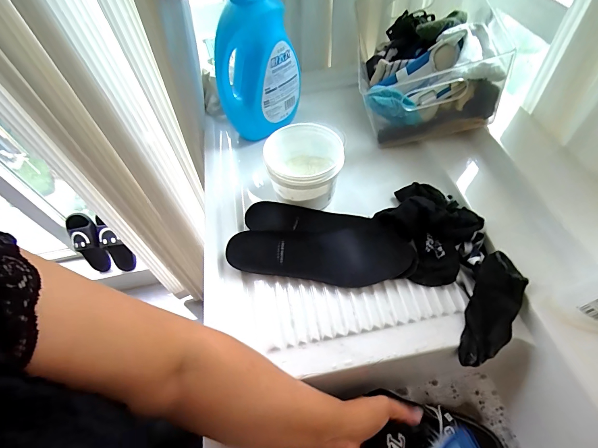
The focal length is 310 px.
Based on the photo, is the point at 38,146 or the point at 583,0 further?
the point at 38,146

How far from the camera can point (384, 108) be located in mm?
544

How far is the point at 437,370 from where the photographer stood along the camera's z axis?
0.488 metres

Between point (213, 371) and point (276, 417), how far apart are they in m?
0.082

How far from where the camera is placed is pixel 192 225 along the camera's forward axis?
922mm

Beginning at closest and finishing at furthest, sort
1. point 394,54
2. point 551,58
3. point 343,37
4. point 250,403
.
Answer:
1. point 250,403
2. point 551,58
3. point 394,54
4. point 343,37

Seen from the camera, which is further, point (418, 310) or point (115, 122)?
point (115, 122)

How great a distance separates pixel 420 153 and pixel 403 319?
1.133 feet

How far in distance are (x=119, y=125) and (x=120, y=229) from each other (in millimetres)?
377

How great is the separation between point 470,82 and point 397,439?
546 mm

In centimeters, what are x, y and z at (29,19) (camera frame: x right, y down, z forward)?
(-43.2, -32.8, 50.2)

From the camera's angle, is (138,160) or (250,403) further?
(138,160)

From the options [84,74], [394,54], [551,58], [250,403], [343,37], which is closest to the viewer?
[250,403]

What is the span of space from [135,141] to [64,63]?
0.197 metres

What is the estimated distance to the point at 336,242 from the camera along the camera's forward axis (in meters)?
0.464

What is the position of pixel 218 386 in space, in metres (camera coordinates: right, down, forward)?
(-0.076, 0.155, 0.298)

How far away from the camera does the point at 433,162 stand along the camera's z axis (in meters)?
0.622

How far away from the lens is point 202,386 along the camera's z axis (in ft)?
0.963

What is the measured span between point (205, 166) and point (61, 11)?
1.116 feet

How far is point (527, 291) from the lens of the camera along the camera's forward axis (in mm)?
425

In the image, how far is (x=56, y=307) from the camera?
0.679 feet

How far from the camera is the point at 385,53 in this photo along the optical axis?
2.106 ft

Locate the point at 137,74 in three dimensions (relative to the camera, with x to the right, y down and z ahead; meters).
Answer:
(-0.308, -0.285, 0.596)
